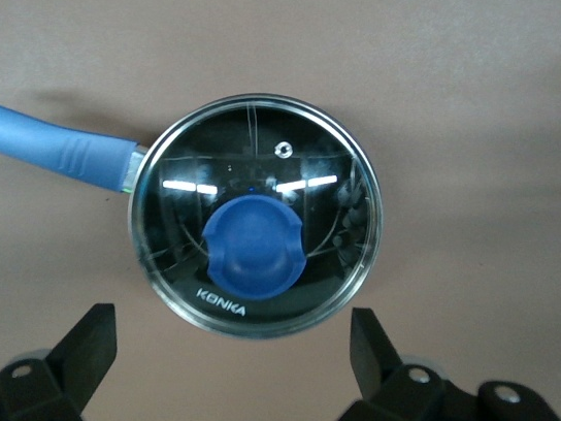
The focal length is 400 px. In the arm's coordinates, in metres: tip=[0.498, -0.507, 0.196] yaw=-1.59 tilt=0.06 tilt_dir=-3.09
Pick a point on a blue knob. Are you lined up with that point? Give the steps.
Blue knob: at (254, 246)
Spot straight below the gripper: (240, 268)
Gap right in the image ≈ 0.009 m
Gap up in the image ≈ 0.012 m
Image right, in the arm's axes = (cos(yaw), sin(yaw)) = (cos(-1.59), sin(-1.59)) = (-0.019, -1.000)
Image up, in the arm's axes = (-sin(yaw), cos(yaw)) = (1.000, -0.019)
Move = gap right × image right + gap up × image up = 0.009 × (-0.019, -1.000) + 0.012 × (1.000, -0.019) = (0.012, -0.009) m
New position = tip + move = (0.498, -0.507) + (0.012, -0.009) = (0.510, -0.516) m
Distance to move = √(0.012² + (-0.009)²) = 0.015 m
Lined up (within 0.02 m)? 0.015 < 0.02, so yes
